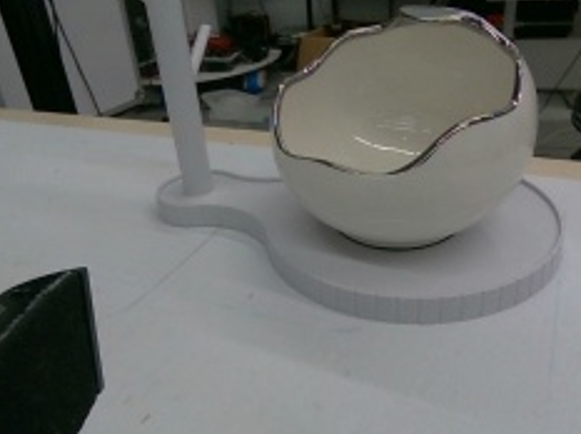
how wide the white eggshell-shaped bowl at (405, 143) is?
123 mm
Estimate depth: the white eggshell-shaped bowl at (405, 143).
314 mm
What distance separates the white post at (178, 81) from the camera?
322 mm
